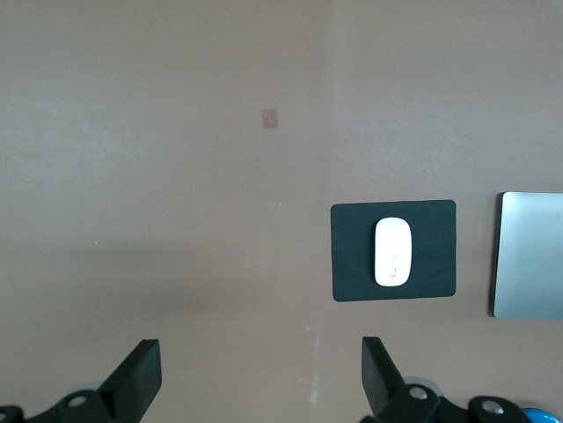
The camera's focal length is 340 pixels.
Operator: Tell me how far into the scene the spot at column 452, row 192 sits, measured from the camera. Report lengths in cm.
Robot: 54.9
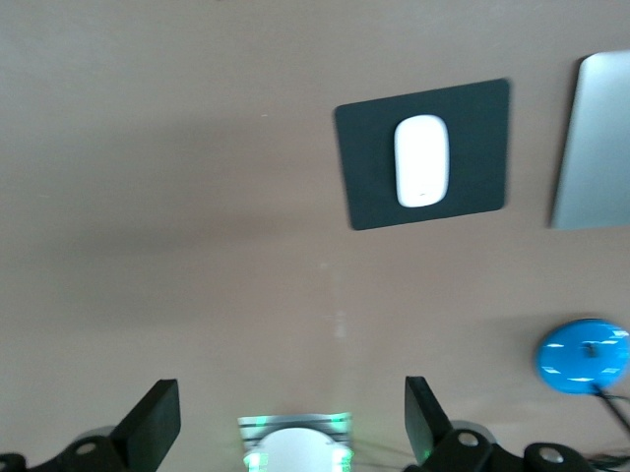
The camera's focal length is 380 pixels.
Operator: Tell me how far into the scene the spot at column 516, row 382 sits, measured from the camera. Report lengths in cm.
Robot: 63.8
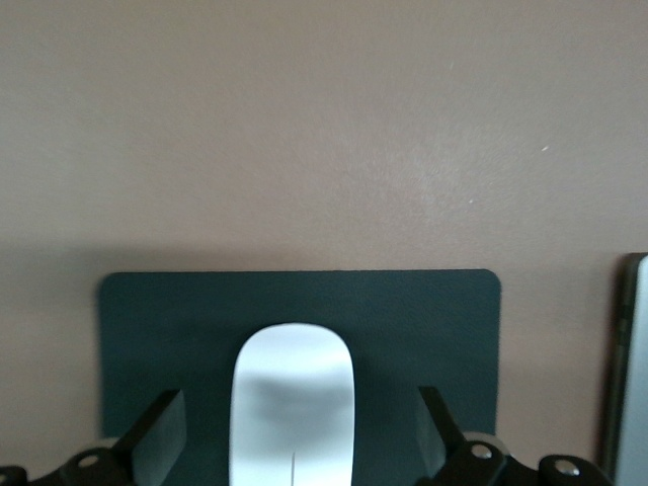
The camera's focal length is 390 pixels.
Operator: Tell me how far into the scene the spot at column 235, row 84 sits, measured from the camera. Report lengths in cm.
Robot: 18.5
